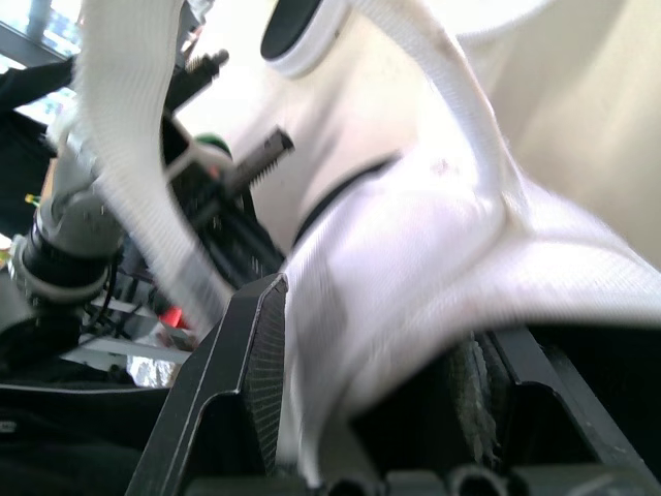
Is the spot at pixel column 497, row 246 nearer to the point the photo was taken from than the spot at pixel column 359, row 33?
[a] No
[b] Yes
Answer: b
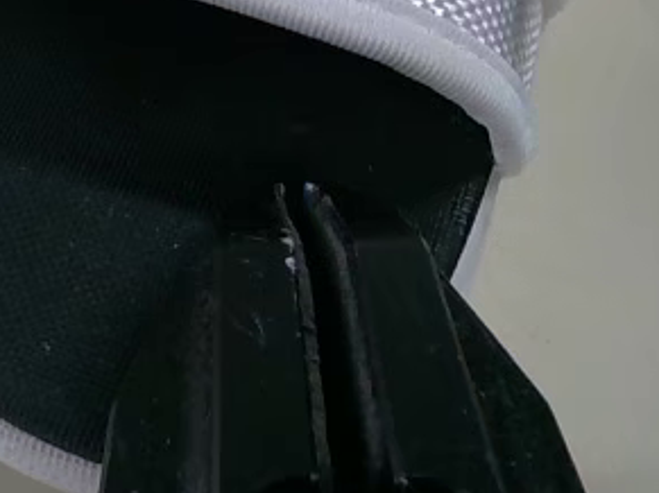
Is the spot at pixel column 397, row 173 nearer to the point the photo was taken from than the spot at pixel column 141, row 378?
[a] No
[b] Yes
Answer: a
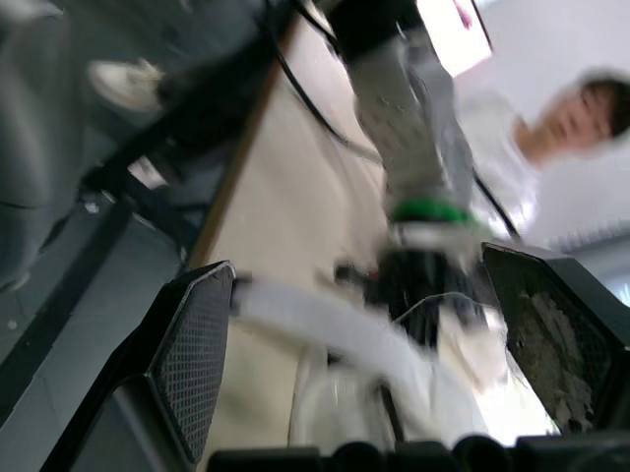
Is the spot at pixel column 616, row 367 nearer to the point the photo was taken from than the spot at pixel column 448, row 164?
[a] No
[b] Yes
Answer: b
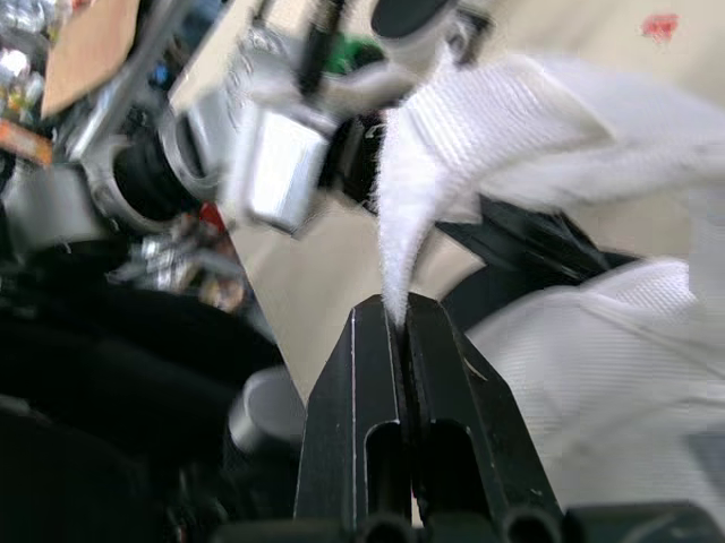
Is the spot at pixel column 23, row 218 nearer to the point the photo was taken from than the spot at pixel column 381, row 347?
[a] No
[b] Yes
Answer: a
